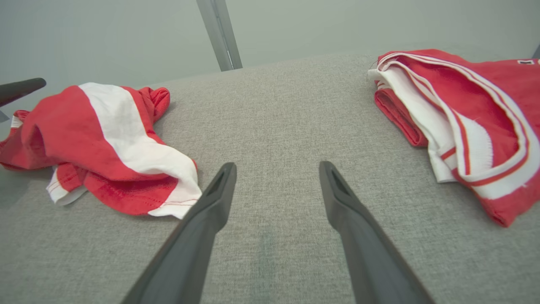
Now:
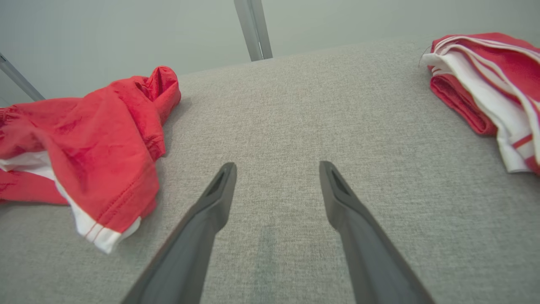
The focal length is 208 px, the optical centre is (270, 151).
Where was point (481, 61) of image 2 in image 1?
[416, 77]
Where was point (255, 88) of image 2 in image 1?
[213, 101]
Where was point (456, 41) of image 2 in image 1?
[396, 57]
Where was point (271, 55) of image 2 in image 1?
[240, 65]
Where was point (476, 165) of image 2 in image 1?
[409, 176]
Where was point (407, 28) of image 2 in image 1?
[368, 40]
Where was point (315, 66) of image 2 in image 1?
[273, 79]
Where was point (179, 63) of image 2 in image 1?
[146, 72]
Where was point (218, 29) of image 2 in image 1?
[185, 38]
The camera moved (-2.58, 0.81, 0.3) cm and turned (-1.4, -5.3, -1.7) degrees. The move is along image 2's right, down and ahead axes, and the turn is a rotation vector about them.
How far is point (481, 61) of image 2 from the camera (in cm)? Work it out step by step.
In image 1: (416, 77)
Lens distortion: too large to triangulate
Depth by eye ≈ 15.3 cm
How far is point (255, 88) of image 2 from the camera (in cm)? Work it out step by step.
In image 1: (213, 101)
Lens distortion: small
Without the rotation = (213, 101) rotated by (1.4, 5.3, 1.7) degrees = (234, 95)
Disparity in x = 234 - 255 = -21 px
Pixels from centre = 234 - 270 = -36 px
Depth = (focal length * move right - pixels from centre * move ahead) / disparity = (208 * (-2.58) - (-36) * 0.3) / (-21) = (-536.64 - (-10.8)) / (-21) = -525.84 / (-21) = 25.0 cm
